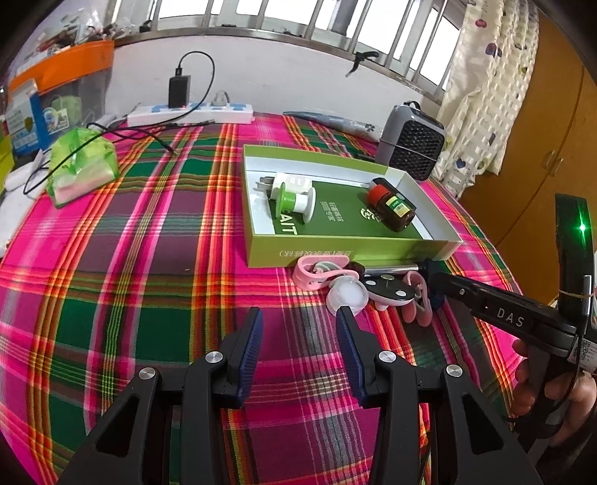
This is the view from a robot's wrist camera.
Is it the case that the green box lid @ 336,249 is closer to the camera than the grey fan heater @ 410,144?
Yes
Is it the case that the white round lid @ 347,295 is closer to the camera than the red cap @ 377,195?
Yes
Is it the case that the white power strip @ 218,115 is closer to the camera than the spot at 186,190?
No
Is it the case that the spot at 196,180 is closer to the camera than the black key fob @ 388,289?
No
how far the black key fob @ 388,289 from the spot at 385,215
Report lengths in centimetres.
Around 11.4 cm.
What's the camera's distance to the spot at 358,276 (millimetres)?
The depth is 174 mm.
